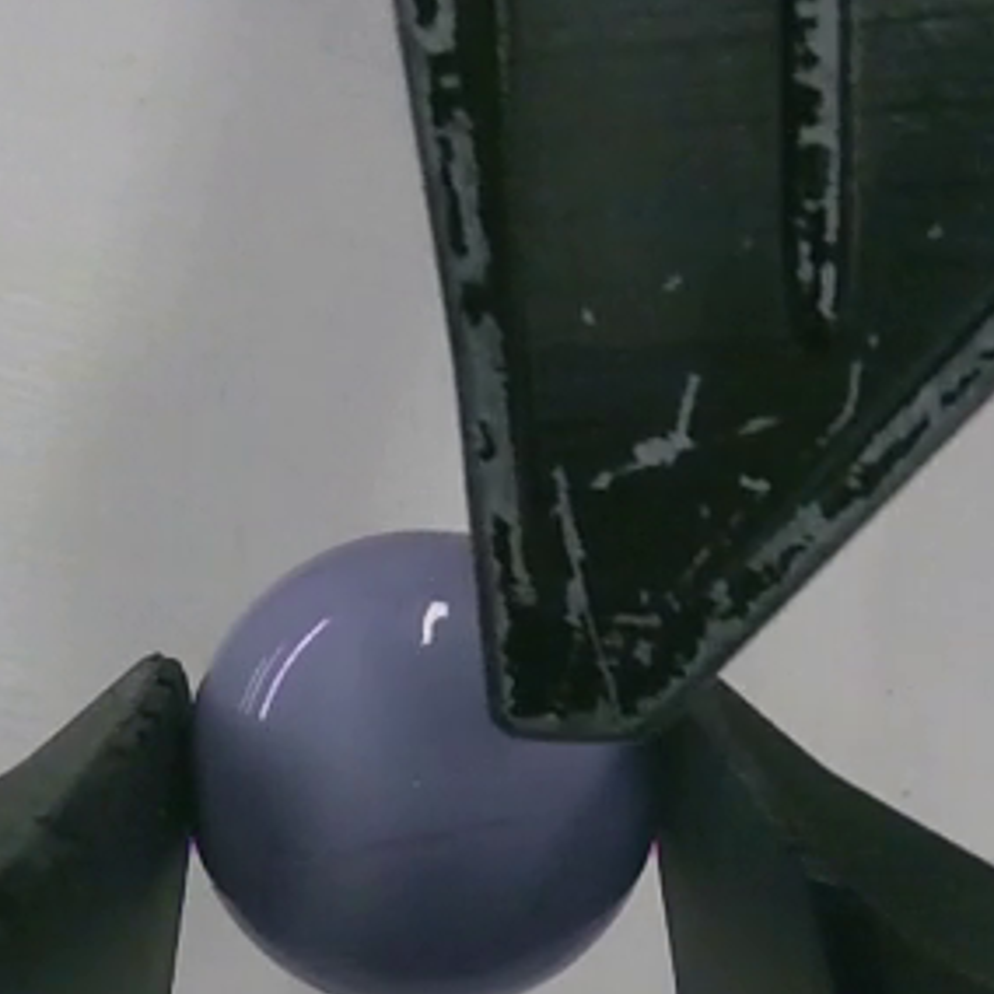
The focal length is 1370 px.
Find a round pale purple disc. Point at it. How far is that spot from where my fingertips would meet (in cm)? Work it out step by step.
Where the fingertips would meet: pixel (429, 692), depth ≈ 14.9 cm
Round pale purple disc: pixel (418, 855), depth ≈ 12.9 cm
Ahead = object depth - fingertip depth = 12.9 - 14.9 = -2.0 cm
Right of the fingertips ≈ -0.1 cm
Down from the fingertips ≈ 1.3 cm
Straight-line distance = √(ahead² + right² + down²) = √((-2.0)² + (-0.1)² + 1.3²) = 2.4 cm
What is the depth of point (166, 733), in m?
0.13
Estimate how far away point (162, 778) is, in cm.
12.5
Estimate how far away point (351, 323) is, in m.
0.36
